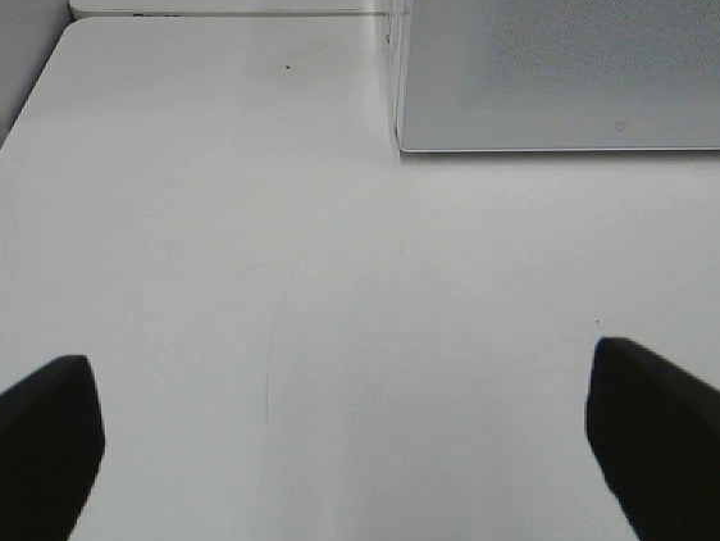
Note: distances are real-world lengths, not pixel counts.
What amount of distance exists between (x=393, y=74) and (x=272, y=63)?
0.16 metres

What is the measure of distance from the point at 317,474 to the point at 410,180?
0.26 m

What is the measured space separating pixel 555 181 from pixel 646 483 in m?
0.45

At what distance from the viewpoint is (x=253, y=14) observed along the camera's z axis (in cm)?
69.6

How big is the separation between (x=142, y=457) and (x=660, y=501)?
33.1cm

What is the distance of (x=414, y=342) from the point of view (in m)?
0.42

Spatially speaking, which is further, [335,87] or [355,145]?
[335,87]

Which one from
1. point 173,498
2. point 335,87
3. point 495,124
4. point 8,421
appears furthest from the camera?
point 335,87

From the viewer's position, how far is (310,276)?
46.0 cm

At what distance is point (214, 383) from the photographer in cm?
40.4

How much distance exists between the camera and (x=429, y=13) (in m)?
0.42

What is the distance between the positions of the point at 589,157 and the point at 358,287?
0.24m

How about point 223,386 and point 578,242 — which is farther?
point 578,242

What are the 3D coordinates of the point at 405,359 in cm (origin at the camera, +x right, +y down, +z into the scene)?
(3.0, 5.8, 41.7)

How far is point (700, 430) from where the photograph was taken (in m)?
0.09

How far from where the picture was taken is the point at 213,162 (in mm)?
538

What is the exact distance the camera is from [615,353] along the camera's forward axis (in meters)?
0.11

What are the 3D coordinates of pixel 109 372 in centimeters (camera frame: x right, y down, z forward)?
(-16.2, 6.6, 40.9)

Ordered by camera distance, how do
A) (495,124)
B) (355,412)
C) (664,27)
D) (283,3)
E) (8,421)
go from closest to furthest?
(8,421) < (355,412) < (664,27) < (495,124) < (283,3)

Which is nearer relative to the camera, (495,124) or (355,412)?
(355,412)

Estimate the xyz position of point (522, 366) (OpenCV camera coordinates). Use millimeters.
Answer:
(105, 62, 415)

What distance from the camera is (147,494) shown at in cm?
36.0

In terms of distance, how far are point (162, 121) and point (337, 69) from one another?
179 millimetres
